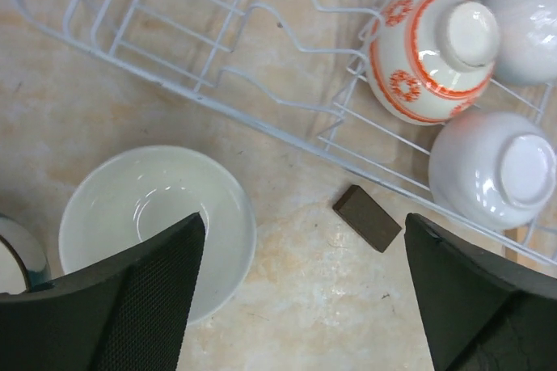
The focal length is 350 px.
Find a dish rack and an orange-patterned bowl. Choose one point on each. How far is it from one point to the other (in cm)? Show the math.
Dish rack: pixel (103, 17), depth ≈ 26.1 cm
Orange-patterned bowl: pixel (433, 49), depth ≈ 24.9 cm
Difference in the image plane ≈ 24.6 cm
Depth difference = 26.1 - 24.9 = 1.2 cm
Distance = sqrt(difference in the image plane^2 + depth difference^2) = sqrt(24.6^2 + 1.2^2) = 24.6 cm
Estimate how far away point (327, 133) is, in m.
0.31
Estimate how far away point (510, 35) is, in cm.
28.9
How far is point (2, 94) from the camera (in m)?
0.25
